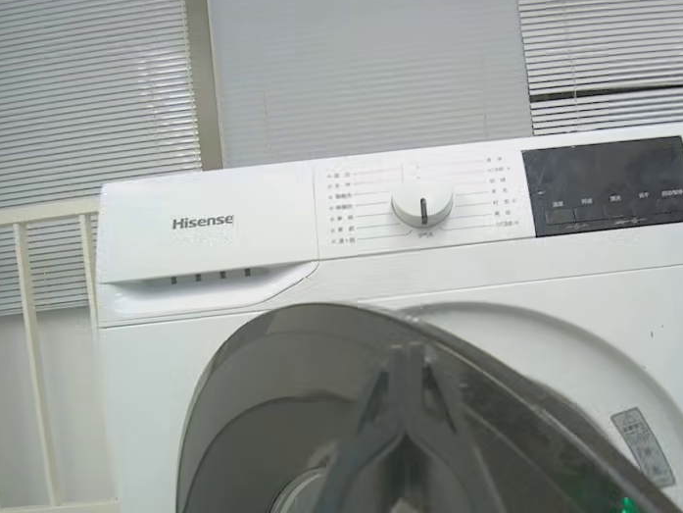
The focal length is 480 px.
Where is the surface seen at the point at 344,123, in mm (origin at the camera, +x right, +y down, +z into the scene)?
(10, -314, 1174)

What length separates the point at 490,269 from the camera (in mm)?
391

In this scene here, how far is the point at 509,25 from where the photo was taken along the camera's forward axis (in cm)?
112.1

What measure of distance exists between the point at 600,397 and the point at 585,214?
0.158 metres

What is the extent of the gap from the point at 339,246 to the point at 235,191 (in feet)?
0.342

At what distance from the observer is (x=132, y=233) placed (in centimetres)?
44.8

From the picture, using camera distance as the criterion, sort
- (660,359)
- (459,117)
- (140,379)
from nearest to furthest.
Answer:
(660,359) < (140,379) < (459,117)

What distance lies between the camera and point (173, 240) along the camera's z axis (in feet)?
1.456

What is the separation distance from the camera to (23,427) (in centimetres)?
126.3

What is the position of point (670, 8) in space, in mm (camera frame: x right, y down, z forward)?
(792, -607, 1067)

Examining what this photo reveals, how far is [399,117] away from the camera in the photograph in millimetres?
1155

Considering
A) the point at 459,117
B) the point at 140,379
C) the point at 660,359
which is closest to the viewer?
the point at 660,359

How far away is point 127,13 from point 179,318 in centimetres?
110.2

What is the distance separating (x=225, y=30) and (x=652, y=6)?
40.56 inches

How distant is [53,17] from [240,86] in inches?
19.53

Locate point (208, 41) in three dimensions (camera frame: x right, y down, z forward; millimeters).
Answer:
(-312, -510, 1227)

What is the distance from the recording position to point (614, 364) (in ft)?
1.240

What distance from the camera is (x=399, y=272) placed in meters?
0.408

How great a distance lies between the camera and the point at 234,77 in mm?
1216

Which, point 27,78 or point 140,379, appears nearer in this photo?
point 140,379

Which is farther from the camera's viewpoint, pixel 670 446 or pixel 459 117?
pixel 459 117

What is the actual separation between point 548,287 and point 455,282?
0.078 m
